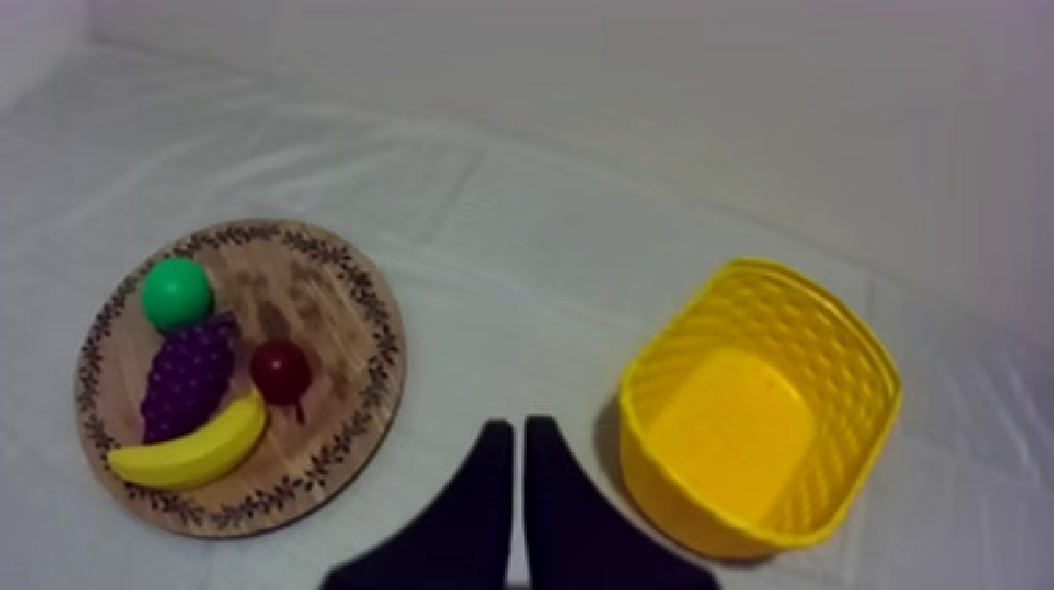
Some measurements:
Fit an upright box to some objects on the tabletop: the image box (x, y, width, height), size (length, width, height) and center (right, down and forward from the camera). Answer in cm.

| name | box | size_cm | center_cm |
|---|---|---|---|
| yellow plastic basket | [620, 259, 280, 300] | [22.1, 18.6, 10.4] | [17.1, 9.4, 43.3] |

